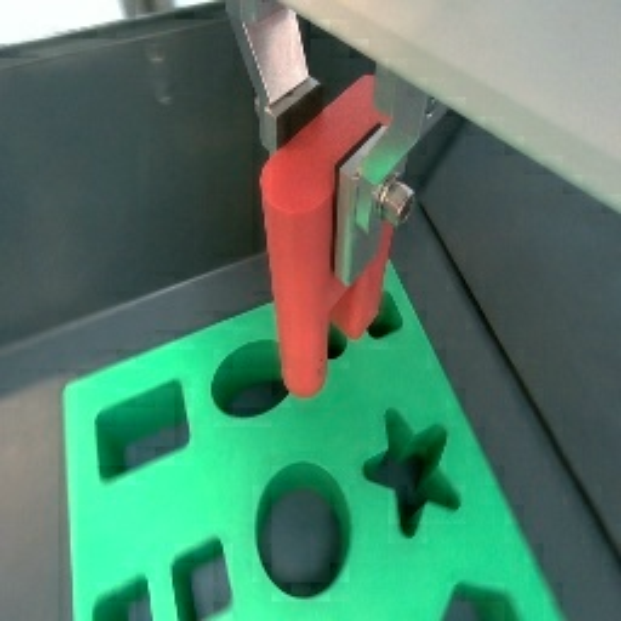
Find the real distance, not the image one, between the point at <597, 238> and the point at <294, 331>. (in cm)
25.0 centimeters

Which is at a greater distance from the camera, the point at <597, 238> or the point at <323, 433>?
the point at <597, 238>

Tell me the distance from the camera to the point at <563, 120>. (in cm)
6.2 centimeters

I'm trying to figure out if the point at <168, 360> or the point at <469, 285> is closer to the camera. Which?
the point at <168, 360>

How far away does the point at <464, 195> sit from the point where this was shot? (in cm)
34.2 centimeters

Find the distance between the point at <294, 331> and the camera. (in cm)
14.8 centimeters

